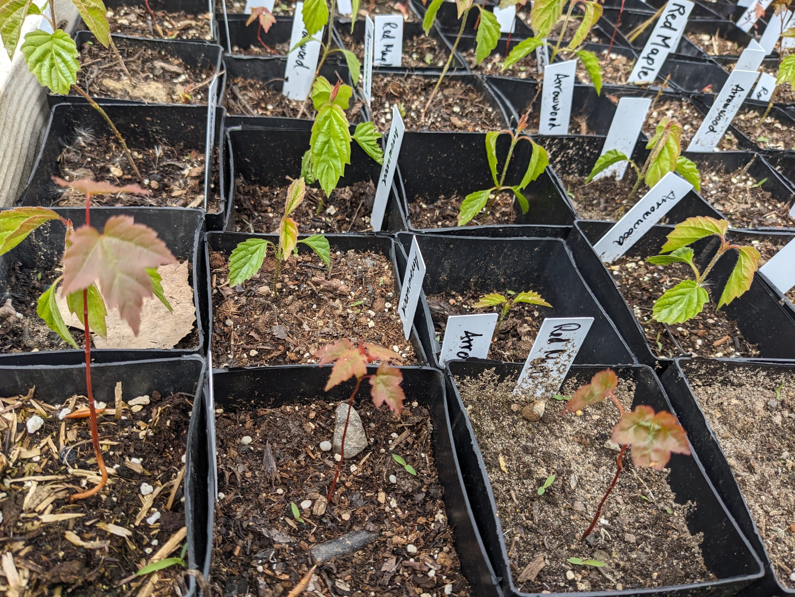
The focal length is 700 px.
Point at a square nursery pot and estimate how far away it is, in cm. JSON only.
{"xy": [513, 275], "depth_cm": 34.3}
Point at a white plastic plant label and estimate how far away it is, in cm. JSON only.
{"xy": [387, 169], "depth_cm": 32.9}
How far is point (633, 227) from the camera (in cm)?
33.0
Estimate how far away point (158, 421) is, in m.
0.25
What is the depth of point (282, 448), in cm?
26.1
